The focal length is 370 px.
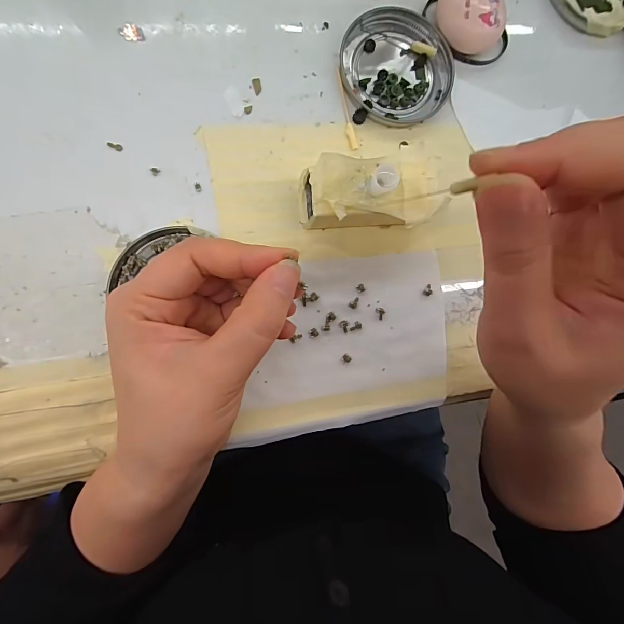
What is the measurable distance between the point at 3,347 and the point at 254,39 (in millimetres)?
245

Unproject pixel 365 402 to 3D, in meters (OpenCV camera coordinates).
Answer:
(0.036, 0.059, 0.245)

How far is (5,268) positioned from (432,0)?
0.328 m

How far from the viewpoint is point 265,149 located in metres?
0.235

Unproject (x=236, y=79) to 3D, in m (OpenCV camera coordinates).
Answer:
(-0.049, -0.153, 0.232)

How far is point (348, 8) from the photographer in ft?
0.803

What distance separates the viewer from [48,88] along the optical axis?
211 mm

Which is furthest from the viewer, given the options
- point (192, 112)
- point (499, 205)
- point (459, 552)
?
point (459, 552)

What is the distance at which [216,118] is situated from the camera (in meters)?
0.230

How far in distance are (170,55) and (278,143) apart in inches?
3.43

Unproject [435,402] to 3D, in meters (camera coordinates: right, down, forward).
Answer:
(0.084, 0.061, 0.254)

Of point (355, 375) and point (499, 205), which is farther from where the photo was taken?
point (355, 375)

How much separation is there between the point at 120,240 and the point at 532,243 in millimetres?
215

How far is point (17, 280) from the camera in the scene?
21.2 centimetres

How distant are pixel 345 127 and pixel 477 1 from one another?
0.119m

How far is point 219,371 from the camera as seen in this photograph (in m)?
0.146

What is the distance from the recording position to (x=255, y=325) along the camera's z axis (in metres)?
0.143

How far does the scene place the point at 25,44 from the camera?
8.19 inches

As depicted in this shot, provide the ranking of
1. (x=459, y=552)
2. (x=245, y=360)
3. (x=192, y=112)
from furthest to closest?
(x=459, y=552), (x=192, y=112), (x=245, y=360)

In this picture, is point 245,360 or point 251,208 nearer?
point 245,360

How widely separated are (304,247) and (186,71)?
13.5cm

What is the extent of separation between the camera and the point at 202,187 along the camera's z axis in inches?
8.97
